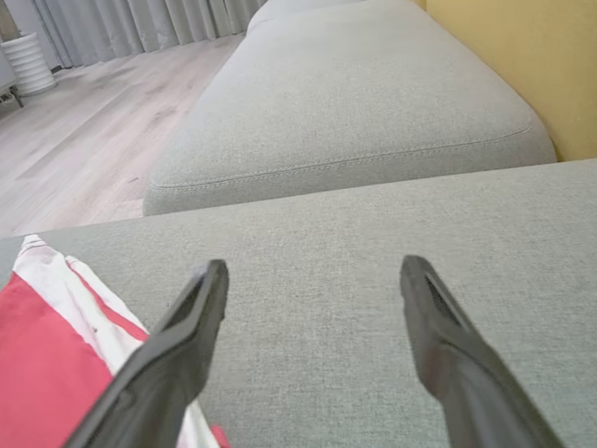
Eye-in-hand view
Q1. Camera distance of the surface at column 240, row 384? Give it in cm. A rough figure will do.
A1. 22 cm

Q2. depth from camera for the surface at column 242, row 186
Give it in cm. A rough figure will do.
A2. 56 cm

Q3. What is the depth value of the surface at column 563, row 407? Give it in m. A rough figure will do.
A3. 0.18 m

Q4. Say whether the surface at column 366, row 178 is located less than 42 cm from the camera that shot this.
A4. No

